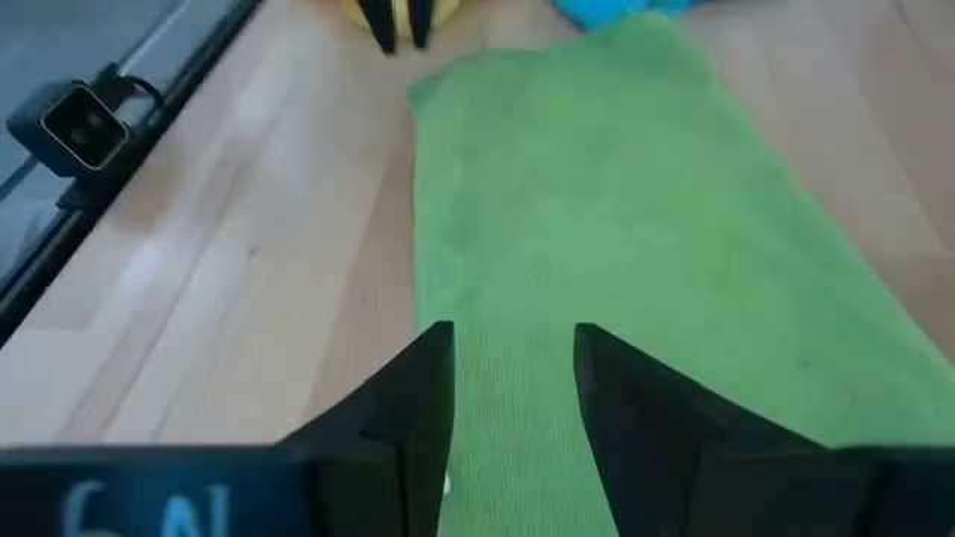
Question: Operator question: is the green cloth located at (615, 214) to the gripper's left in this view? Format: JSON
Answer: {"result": false}

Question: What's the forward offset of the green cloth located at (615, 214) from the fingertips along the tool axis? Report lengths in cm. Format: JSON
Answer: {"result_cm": 15.3}

